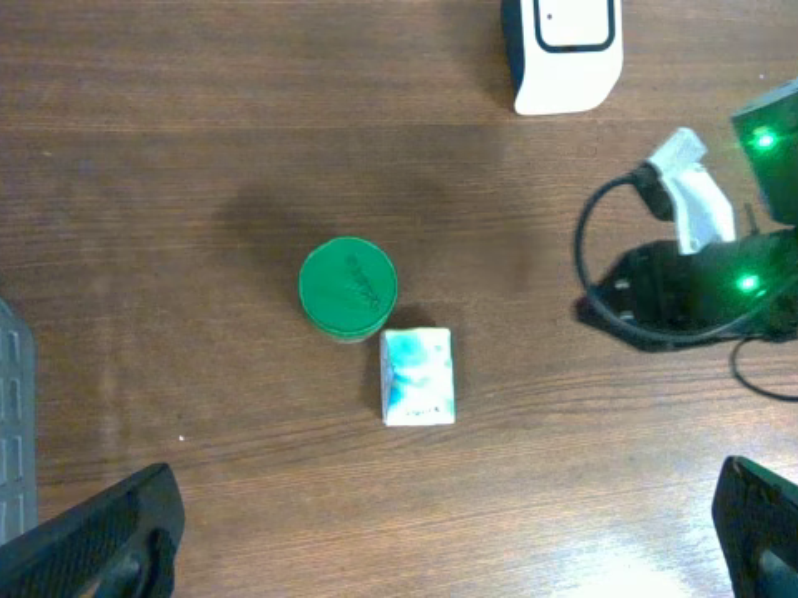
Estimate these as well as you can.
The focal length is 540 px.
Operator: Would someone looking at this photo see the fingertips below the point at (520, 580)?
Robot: no
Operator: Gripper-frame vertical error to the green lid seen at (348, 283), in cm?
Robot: down 7.7
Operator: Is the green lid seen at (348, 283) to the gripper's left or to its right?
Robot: left
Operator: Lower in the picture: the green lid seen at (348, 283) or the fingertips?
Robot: the fingertips
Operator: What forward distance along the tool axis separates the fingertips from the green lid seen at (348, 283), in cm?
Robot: 26.0
